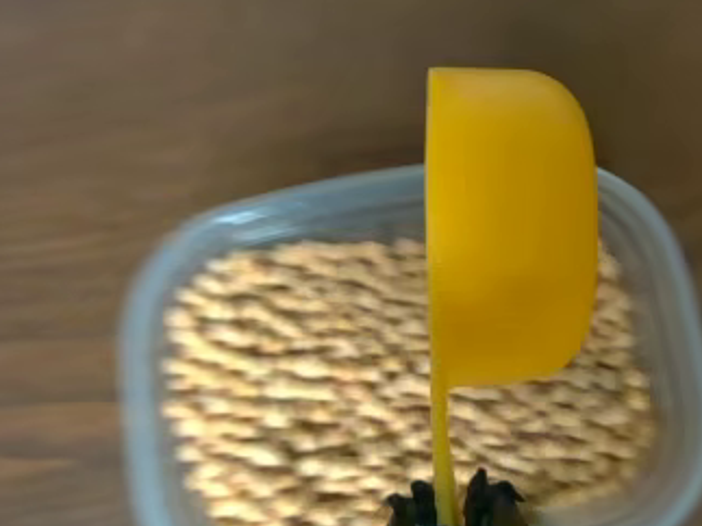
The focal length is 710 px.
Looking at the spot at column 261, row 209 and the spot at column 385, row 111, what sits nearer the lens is the spot at column 261, row 209.
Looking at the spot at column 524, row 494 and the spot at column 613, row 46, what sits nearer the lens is the spot at column 524, row 494.
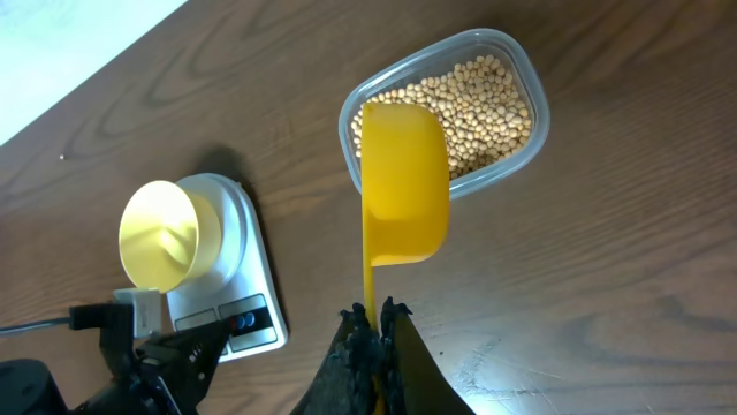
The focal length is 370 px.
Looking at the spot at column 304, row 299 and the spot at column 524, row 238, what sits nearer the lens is the spot at column 524, row 238.
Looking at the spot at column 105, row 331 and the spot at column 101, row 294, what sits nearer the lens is the spot at column 105, row 331.
